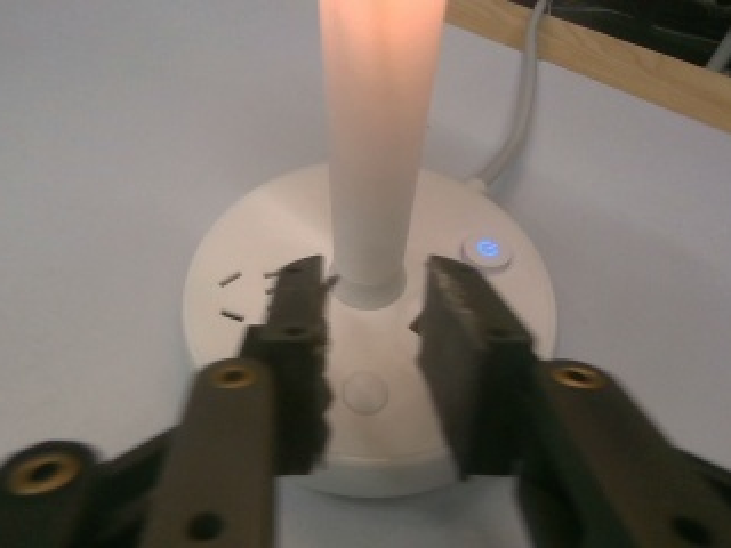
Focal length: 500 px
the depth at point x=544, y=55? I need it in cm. It's about 33.9 cm away.
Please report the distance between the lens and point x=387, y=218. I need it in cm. About 9.9 cm.
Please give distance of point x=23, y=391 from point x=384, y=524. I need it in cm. That's roughly 12.4 cm.
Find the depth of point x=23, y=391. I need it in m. It's 0.156 m away.
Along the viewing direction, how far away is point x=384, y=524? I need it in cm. 14.0 cm, roughly.
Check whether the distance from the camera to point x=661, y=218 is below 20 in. yes
